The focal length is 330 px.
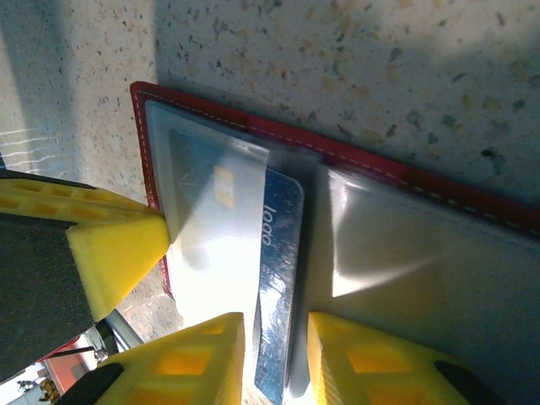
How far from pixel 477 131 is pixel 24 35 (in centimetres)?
27.2

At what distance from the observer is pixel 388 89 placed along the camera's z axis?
62mm

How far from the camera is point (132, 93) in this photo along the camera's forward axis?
12.2 cm

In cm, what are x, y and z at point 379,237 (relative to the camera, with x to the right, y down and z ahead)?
(2.2, 0.6, 6.7)

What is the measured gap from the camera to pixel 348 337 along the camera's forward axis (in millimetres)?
73

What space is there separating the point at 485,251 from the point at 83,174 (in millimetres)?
235

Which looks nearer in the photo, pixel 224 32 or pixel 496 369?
pixel 496 369

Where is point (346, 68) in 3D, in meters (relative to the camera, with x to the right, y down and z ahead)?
(0.015, -0.028, 0.067)

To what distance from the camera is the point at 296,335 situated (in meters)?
0.097

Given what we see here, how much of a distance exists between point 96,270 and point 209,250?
36 mm

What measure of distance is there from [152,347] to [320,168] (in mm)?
52

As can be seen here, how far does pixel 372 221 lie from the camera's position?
0.066 metres

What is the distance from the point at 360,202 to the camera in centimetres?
6.7

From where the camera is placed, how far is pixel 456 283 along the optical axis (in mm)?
60

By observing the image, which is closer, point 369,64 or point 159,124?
point 369,64

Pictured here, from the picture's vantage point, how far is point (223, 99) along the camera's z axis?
0.316ft

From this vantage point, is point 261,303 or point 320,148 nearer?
point 320,148
